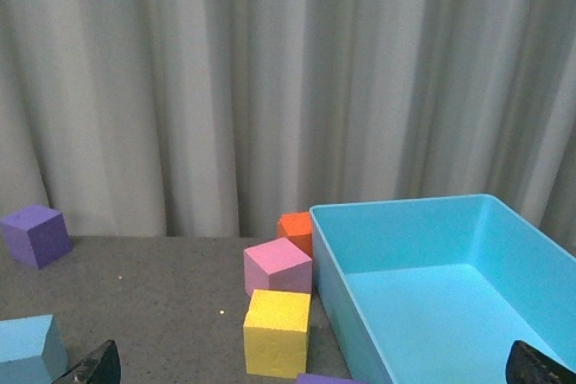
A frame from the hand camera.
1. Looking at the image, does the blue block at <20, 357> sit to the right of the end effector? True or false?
false
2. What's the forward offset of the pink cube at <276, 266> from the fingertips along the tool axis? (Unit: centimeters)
36.9 centimeters in the pointing direction.
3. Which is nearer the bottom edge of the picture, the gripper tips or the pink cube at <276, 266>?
The gripper tips are nearer the bottom of the picture than the pink cube at <276, 266>.
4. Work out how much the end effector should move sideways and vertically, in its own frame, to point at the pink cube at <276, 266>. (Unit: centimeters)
It's 0.4 centimeters right and 21.1 centimeters down.
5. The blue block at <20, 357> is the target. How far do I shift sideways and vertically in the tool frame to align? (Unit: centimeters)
Shift 21.9 centimeters left and 21.5 centimeters down.
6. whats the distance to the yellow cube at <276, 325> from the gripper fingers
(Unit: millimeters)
334 millimeters, roughly.
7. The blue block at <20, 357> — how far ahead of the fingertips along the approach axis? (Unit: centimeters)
22.6 centimeters in the pointing direction.
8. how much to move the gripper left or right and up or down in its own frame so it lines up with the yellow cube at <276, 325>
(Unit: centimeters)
It's 0.2 centimeters right and 20.7 centimeters down.
